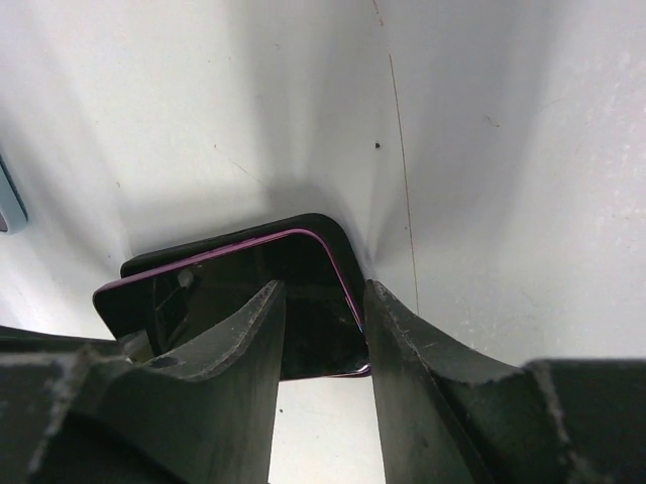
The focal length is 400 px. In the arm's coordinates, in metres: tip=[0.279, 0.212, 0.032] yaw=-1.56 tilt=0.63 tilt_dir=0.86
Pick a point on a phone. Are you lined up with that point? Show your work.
Phone: at (176, 291)
Going straight down, the gripper lands at: (334, 278)
Error right in the image ≈ -0.087 m
Error up in the image ≈ -0.030 m
Image right, in the arm's axes = (cos(yaw), sin(yaw)) = (cos(-1.56), sin(-1.56)) = (0.011, -1.000)
Image up, in the arm's axes = (-sin(yaw), cos(yaw)) = (1.000, 0.011)
Move = error right × image right + error up × image up = -0.087 × (0.011, -1.000) + (-0.030) × (1.000, 0.011) = (-0.031, 0.087) m
Target = tip + move = (0.279, 0.212) + (-0.031, 0.087) = (0.248, 0.299) m
Length of the move = √((-0.031)² + 0.087²) = 0.092 m
Lined up (within 0.02 m)? 0.092 ≥ 0.02, so no
